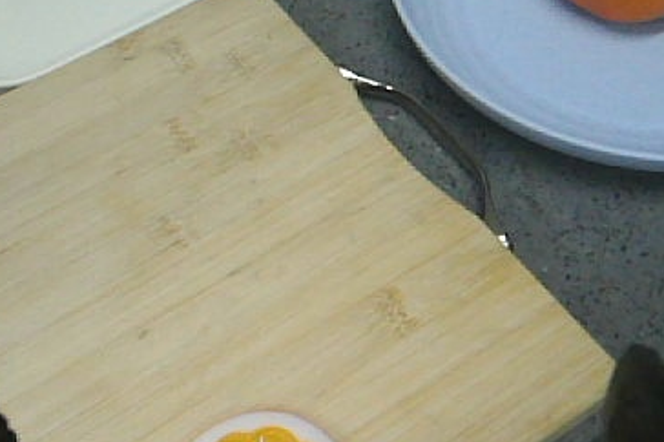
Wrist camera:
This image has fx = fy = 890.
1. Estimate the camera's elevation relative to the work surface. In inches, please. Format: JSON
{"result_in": 11.3}
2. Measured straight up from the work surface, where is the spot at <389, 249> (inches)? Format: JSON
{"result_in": 0.6}
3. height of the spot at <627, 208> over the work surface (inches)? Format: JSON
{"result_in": 0.0}
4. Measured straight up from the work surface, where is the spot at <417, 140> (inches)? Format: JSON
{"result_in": 0.0}
